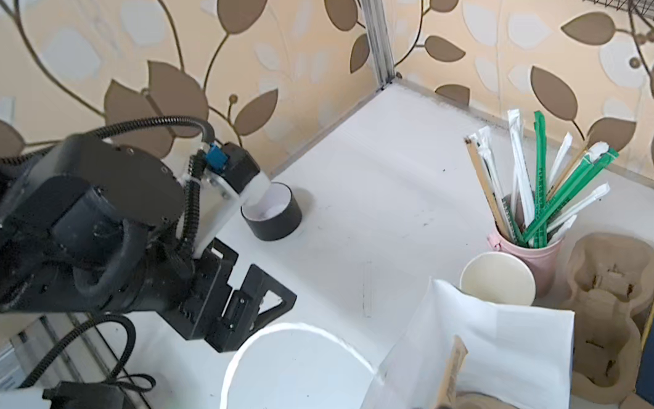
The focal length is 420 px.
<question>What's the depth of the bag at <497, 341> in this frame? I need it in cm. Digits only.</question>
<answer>32.0</answer>
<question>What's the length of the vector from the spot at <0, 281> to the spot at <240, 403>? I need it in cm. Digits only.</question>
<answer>35.8</answer>
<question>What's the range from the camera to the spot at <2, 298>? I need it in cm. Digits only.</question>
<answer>30.9</answer>
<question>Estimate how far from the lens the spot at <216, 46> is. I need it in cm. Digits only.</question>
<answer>76.6</answer>
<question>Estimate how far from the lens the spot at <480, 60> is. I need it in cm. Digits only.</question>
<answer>77.0</answer>
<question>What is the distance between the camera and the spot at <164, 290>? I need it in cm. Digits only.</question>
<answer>36.5</answer>
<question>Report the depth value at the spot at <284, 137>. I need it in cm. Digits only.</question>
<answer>93.4</answer>
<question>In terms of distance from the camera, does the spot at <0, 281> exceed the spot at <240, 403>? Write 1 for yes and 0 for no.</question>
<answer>0</answer>
